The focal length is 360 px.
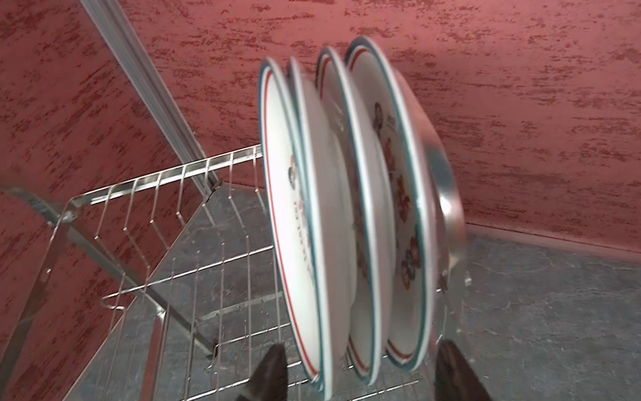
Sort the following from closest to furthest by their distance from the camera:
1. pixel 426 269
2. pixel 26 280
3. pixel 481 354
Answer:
pixel 426 269 → pixel 481 354 → pixel 26 280

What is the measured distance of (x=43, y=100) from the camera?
546mm

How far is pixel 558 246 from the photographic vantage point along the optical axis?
56.3cm

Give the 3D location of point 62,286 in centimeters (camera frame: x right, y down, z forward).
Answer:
(-40.2, 12.1, 62.7)

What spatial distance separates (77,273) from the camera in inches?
25.40

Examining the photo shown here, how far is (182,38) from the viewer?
0.58m

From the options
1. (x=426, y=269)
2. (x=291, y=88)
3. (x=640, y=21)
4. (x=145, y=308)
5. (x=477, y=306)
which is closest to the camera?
(x=426, y=269)

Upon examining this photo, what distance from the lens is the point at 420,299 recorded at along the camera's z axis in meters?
0.15

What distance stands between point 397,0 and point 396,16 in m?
0.02

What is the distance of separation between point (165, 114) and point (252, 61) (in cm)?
24.8

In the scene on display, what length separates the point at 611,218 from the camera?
1.661 ft

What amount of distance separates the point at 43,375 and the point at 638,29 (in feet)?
2.97

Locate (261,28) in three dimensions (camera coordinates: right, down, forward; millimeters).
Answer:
(-82, -231, 501)

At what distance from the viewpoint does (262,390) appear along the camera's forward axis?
0.08 meters

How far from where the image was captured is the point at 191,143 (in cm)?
77.4

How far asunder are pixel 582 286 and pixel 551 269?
45 mm

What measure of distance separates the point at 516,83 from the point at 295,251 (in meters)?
0.34

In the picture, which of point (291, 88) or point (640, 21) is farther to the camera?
point (640, 21)

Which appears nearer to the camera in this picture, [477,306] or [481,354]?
[481,354]

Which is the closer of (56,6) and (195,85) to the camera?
(56,6)

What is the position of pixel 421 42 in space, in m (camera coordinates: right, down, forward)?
(0.127, -0.185, 0.419)

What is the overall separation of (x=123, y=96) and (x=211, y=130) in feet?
0.52

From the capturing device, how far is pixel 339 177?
6.13 inches
